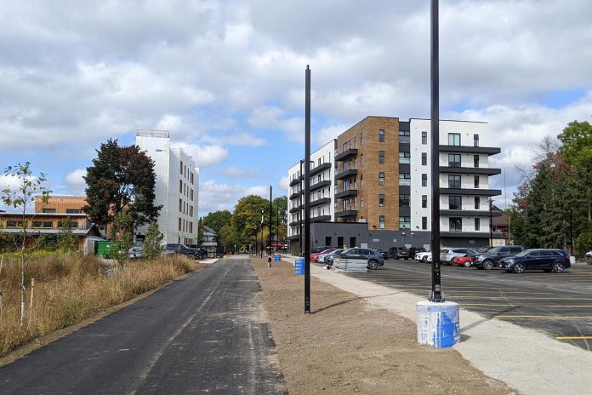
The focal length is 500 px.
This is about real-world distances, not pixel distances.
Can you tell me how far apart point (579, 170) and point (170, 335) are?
2469 inches

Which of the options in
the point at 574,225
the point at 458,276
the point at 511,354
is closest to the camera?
the point at 511,354

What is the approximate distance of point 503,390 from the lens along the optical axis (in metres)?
6.20

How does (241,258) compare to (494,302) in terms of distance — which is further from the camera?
(241,258)

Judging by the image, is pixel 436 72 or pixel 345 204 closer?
pixel 436 72

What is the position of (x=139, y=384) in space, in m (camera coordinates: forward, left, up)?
(6.66, 2.07, -2.47)

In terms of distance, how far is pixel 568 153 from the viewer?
6588 cm

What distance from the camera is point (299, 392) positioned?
6316 mm

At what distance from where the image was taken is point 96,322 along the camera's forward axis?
478 inches

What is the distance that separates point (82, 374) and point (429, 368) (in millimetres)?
4975

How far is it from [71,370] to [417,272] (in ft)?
93.3

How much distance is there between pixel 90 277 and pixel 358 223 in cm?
5293

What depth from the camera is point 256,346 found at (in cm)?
929

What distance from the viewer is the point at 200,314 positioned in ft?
44.0

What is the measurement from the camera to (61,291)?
14.4m

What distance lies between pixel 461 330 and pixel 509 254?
1256 inches

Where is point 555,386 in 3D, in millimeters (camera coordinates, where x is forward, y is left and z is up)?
(6332, -3264, -2377)

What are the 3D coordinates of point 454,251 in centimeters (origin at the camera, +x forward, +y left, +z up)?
(4444, -1398, -476)

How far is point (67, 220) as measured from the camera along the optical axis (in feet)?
91.4

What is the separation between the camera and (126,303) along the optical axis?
1606cm

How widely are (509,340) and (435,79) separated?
516 centimetres

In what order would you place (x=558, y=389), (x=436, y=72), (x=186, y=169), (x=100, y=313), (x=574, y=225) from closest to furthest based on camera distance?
(x=558, y=389), (x=436, y=72), (x=100, y=313), (x=574, y=225), (x=186, y=169)

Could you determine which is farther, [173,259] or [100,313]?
[173,259]
